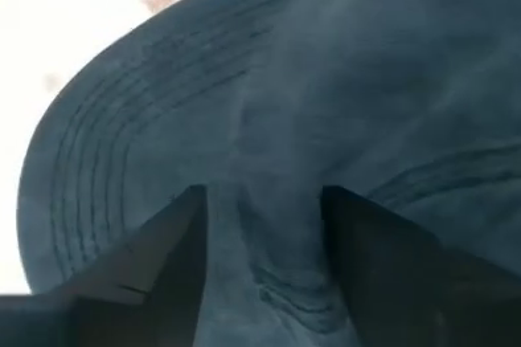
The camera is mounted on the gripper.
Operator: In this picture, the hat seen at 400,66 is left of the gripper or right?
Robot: right
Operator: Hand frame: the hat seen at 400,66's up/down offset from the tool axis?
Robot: up: 29 millimetres
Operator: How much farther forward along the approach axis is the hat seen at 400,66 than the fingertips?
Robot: 23 millimetres
